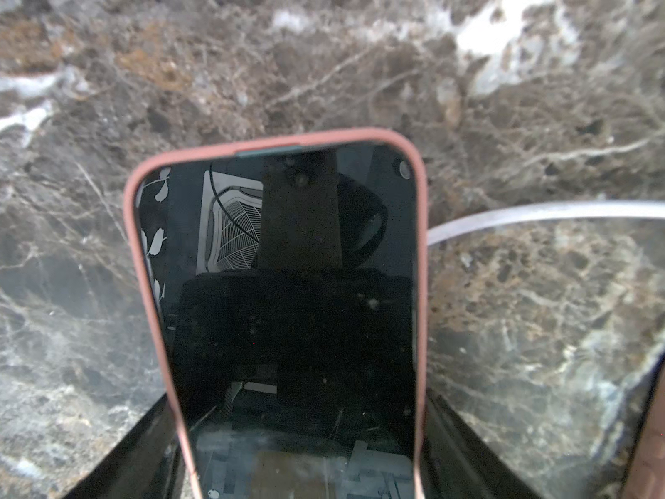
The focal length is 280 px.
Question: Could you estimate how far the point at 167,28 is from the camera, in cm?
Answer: 6.7

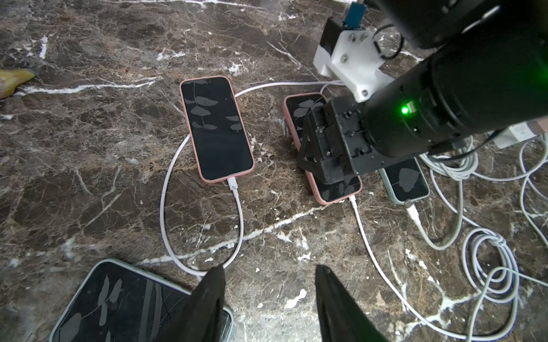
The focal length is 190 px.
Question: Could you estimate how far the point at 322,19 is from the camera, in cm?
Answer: 42.7

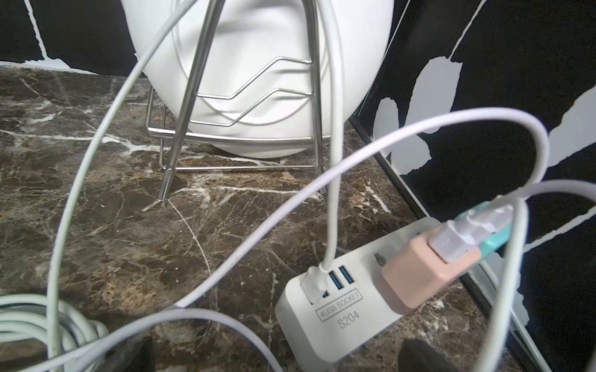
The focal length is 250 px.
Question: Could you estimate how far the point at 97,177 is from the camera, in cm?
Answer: 20.6

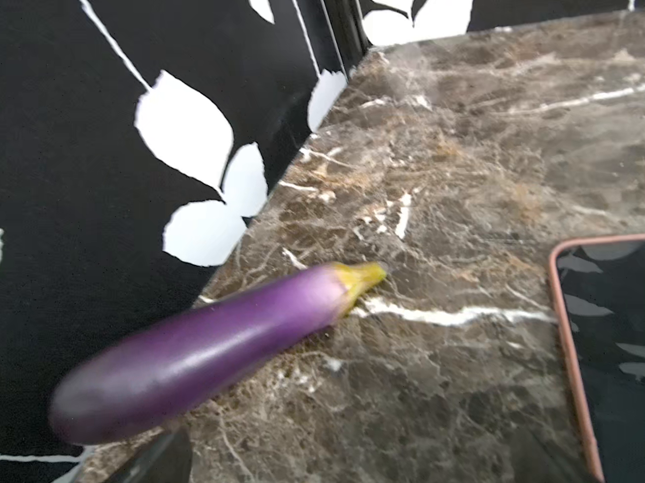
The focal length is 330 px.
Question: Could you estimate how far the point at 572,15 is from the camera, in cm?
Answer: 32.3

